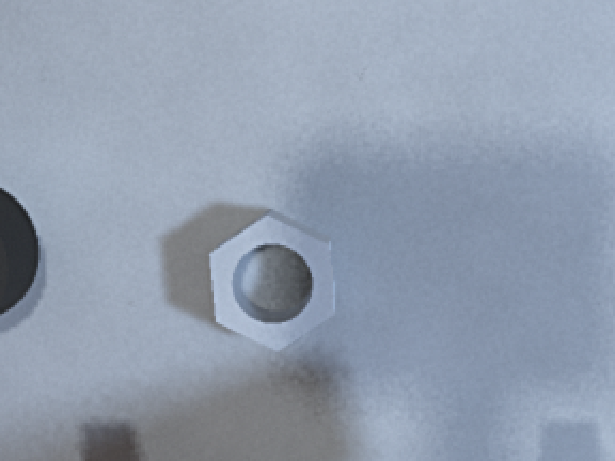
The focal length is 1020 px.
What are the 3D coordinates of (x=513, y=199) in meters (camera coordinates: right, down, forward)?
(0.034, -0.005, 0.170)

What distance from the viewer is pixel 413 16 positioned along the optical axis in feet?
0.55

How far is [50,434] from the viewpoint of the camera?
0.582 feet

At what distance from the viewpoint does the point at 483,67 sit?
0.17m

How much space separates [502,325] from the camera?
173 millimetres

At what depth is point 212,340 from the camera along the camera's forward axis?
0.572 feet

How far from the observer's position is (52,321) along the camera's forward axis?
0.17m

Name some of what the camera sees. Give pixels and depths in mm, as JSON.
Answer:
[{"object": "nut", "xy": [265, 319], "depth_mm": 166}]

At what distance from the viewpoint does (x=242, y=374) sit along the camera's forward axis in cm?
17.5

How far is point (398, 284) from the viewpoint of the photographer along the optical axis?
0.565 feet

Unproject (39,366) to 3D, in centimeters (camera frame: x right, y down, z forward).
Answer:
(-4.7, 2.4, 17.6)
